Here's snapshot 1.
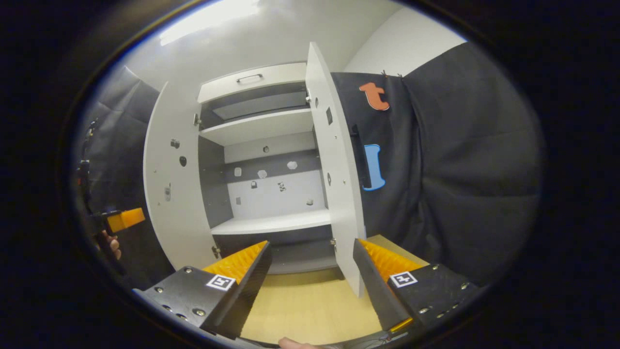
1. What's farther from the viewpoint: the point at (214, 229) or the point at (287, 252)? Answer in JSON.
{"result": "point at (287, 252)"}
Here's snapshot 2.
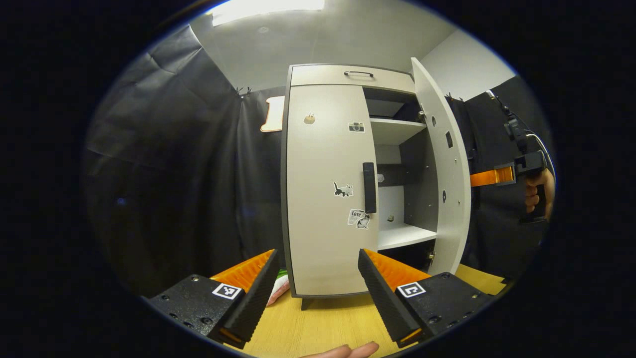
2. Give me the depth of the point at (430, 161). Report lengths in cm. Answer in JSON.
{"result_cm": 45.8}
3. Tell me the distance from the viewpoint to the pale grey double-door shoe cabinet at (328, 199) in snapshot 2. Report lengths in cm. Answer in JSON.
{"result_cm": 40.8}
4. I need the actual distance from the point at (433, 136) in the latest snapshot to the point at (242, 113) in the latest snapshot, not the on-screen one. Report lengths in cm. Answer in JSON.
{"result_cm": 109.0}
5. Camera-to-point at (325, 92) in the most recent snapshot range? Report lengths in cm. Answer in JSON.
{"result_cm": 45.0}
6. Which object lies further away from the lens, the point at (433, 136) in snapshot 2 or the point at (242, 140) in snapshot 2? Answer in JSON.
{"result": "point at (242, 140) in snapshot 2"}
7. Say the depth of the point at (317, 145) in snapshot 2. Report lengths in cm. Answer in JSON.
{"result_cm": 42.2}
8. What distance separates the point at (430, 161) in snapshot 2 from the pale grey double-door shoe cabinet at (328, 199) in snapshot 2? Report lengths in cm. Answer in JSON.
{"result_cm": 39.3}
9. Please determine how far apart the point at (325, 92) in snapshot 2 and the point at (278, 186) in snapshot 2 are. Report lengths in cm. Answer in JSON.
{"result_cm": 60.7}
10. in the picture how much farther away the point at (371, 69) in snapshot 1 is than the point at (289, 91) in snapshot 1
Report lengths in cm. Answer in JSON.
{"result_cm": 66.9}
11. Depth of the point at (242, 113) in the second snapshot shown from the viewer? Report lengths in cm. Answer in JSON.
{"result_cm": 92.2}
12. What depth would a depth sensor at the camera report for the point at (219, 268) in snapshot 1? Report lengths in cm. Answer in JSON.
{"result_cm": 8.3}
